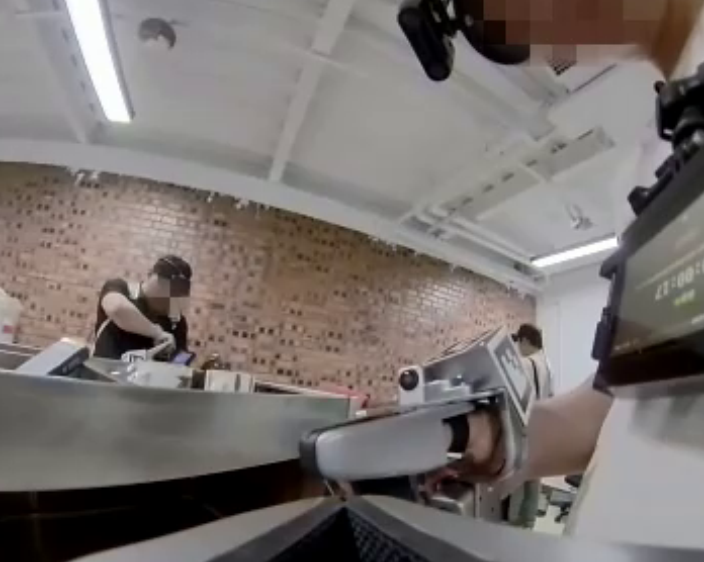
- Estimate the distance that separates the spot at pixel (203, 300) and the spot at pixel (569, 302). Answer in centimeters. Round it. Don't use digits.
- four hundred two centimetres
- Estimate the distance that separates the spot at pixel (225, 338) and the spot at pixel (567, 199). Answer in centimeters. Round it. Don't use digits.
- three hundred two centimetres
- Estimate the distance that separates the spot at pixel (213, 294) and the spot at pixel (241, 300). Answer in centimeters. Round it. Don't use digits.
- twenty-two centimetres
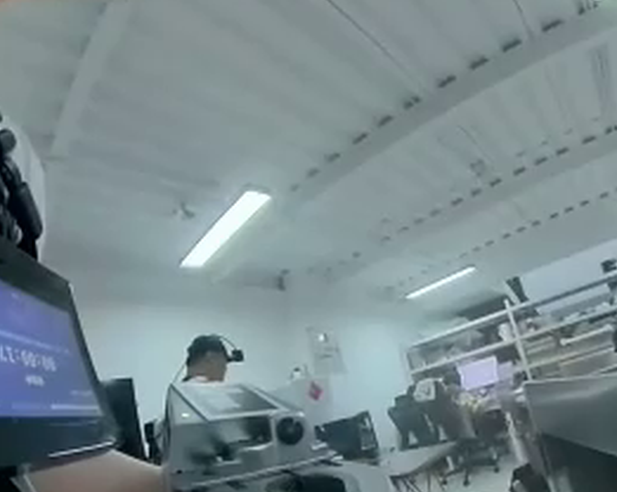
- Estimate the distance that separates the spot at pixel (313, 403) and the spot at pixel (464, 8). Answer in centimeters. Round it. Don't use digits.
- three hundred thirty-four centimetres
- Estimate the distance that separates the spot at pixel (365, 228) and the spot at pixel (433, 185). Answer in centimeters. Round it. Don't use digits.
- eighty-eight centimetres
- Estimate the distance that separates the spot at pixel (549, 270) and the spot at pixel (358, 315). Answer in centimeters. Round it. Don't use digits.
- two hundred thirty-four centimetres
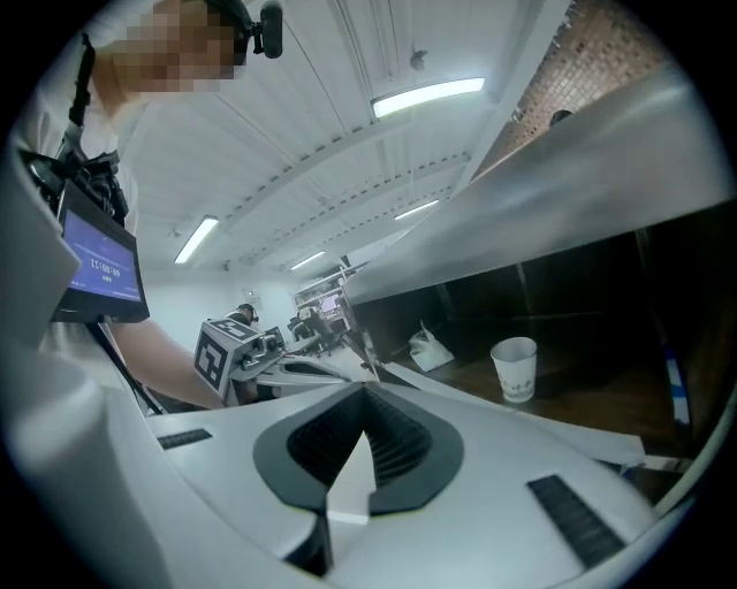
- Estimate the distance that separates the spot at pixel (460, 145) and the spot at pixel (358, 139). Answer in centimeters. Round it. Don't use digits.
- one hundred eighty centimetres
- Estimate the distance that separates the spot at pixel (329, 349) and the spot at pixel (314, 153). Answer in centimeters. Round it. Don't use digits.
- three hundred fifty-five centimetres
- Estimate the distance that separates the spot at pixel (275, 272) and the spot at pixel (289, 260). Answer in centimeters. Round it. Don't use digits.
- forty-six centimetres
